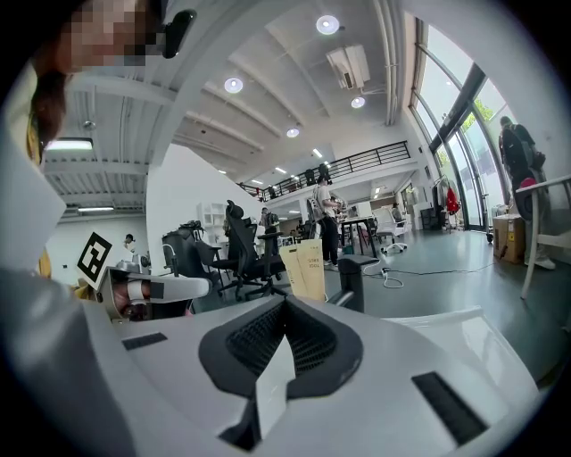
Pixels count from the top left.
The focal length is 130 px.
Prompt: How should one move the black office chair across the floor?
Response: Roll it gently by its backrest.

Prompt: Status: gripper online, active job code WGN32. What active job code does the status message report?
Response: The status message reports the active job code WGN32.

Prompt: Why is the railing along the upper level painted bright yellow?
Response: The railing along the upper level is black, not bright yellow.

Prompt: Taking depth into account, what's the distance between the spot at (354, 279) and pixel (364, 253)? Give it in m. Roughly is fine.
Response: 2.8 metres

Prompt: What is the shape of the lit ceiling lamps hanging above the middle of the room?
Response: Round.

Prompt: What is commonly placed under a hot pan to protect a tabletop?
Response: A trivet.

